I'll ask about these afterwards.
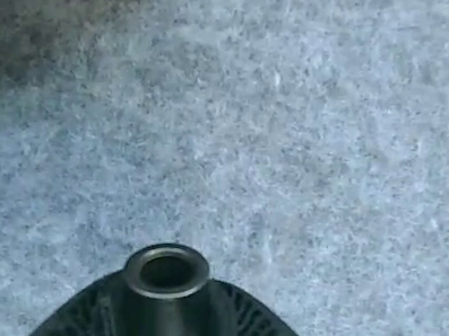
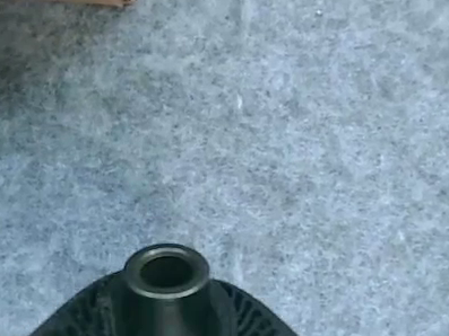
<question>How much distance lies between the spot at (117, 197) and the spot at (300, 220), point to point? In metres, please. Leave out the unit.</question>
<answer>0.057</answer>
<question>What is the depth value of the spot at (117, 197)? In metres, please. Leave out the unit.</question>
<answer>0.157</answer>
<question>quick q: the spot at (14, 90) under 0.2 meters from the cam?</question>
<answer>yep</answer>
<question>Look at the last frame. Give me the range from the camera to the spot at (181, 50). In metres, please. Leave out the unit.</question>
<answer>0.158</answer>
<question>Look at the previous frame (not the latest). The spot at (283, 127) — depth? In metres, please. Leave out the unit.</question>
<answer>0.154</answer>
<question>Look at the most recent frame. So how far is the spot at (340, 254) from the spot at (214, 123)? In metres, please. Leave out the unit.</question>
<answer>0.056</answer>
